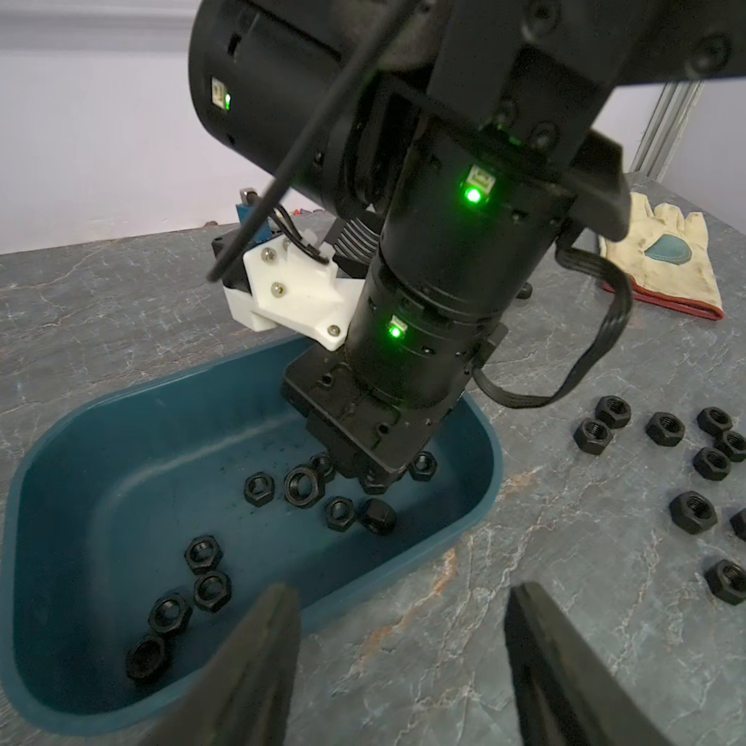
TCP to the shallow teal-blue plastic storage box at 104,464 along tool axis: 15 cm
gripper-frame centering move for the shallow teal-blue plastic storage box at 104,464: left 19 cm, down 8 cm
